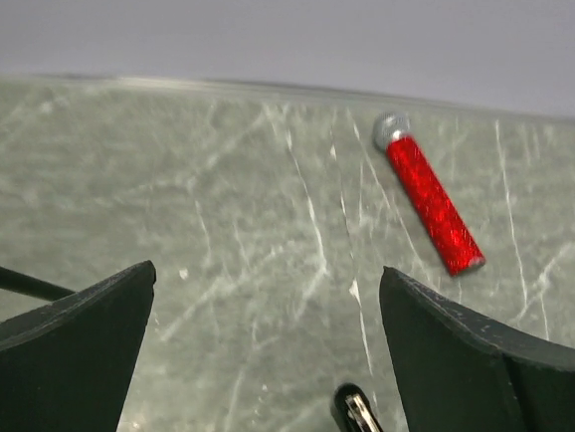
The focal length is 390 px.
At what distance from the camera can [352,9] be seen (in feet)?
1.640

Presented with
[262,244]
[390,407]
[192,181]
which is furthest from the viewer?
[192,181]

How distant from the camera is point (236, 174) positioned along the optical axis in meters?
0.473

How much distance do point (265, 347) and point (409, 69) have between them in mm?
448

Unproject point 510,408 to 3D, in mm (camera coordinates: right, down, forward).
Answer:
(37, 32, 63)

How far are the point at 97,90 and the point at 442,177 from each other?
0.476m

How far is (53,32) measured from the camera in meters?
0.495

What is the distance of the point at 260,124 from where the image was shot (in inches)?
20.78

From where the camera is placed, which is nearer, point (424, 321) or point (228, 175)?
point (424, 321)

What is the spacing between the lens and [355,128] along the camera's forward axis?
55.3 centimetres

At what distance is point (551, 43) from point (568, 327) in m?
0.385

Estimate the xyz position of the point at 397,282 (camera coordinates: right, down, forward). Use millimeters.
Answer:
(36, 21, 126)

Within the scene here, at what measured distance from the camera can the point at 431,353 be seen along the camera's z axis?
97 mm

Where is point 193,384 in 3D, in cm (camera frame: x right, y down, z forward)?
(-8.2, 14.7, 33.2)

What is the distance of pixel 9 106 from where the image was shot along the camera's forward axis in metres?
0.481

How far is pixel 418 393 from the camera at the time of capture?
0.345 feet

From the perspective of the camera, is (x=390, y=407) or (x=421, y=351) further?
(x=390, y=407)

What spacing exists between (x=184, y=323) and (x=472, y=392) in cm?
32.2

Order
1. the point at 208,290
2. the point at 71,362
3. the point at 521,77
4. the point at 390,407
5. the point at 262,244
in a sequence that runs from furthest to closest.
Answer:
1. the point at 521,77
2. the point at 262,244
3. the point at 208,290
4. the point at 390,407
5. the point at 71,362

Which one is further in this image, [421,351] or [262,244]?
[262,244]

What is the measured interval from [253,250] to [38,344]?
340 millimetres

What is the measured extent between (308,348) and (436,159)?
0.326 metres

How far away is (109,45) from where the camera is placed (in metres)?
0.516
